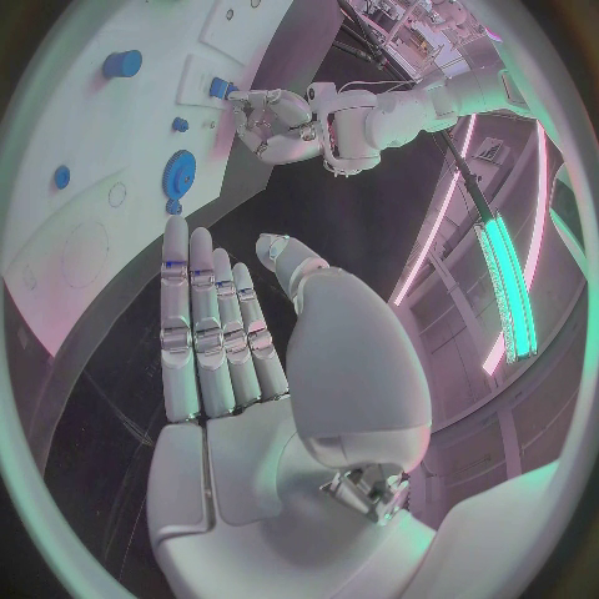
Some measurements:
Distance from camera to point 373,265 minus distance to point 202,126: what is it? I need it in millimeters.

Close to 817 millimeters.

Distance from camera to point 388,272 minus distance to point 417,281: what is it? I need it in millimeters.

Close to -1321 millimeters.

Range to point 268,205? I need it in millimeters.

About 848 millimeters from the camera.

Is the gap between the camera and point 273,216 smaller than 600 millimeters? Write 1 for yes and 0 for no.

0

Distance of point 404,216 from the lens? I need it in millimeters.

Looks like 875 millimeters.

